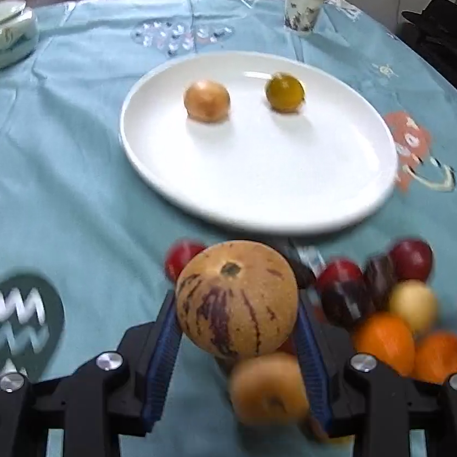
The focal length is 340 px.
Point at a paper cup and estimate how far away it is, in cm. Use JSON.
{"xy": [304, 1], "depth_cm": 47.1}
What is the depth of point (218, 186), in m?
0.272
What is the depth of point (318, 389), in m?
0.075
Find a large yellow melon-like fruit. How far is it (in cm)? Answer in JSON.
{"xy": [236, 293], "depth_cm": 9.9}
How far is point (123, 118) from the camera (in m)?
0.270
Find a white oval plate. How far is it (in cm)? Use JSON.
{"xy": [316, 169], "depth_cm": 29.9}
